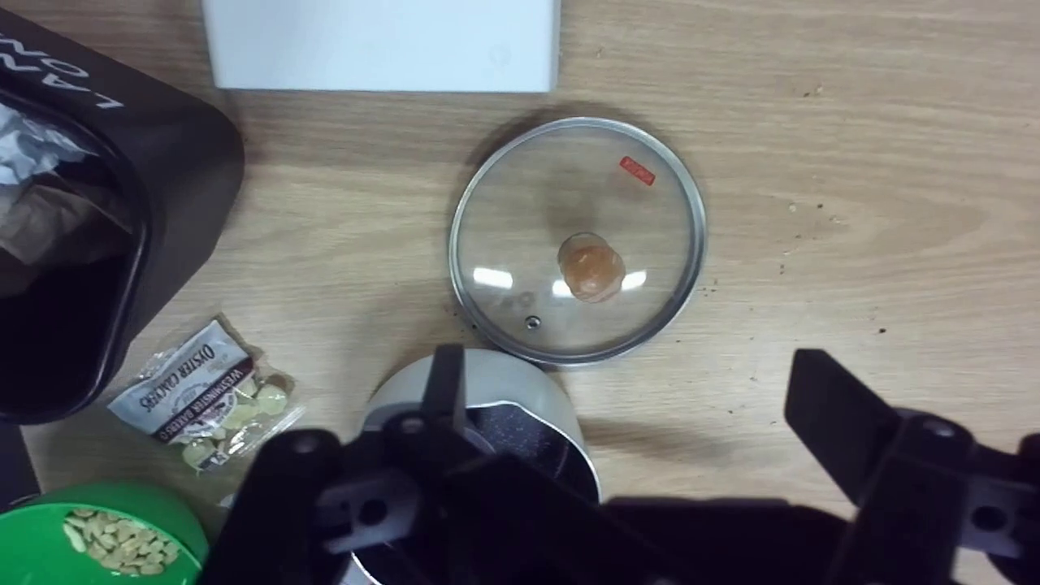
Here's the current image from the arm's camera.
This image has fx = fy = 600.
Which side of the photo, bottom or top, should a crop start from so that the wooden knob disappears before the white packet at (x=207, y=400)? top
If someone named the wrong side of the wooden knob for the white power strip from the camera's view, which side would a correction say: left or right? left
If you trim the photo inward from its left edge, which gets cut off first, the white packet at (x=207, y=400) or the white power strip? the white packet
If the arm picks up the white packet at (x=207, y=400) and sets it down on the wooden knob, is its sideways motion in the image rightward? yes
